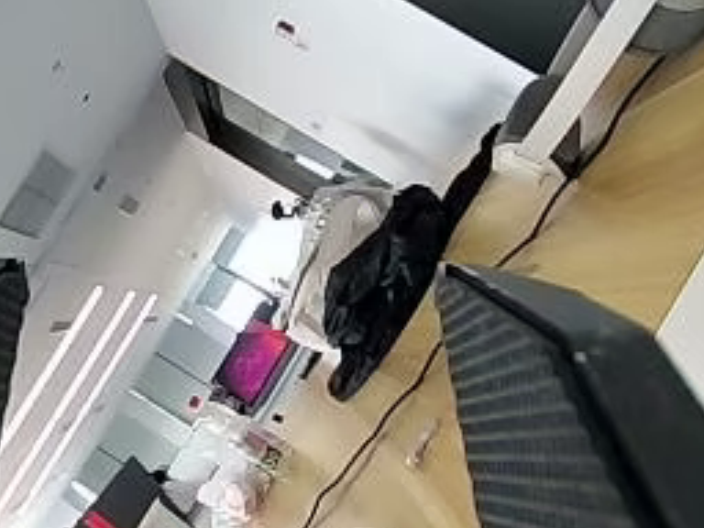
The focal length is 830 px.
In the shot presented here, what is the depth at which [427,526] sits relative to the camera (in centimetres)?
61.3

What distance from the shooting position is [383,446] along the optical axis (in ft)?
2.882

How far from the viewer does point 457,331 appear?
0.104 metres

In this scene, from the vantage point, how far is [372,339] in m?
1.323

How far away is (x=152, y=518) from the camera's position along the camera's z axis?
0.725m

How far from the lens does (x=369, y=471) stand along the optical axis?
0.878 meters

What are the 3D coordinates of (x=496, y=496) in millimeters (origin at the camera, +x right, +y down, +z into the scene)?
(15, 25, 93)

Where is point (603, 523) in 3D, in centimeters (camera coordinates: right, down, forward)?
(1.9, 2.0, 6.6)

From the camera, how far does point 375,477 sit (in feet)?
2.770

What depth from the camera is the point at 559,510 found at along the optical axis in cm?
7.5

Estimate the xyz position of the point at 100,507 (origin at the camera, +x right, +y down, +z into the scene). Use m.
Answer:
(-0.229, 0.221, 0.738)

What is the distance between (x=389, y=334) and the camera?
125.1cm
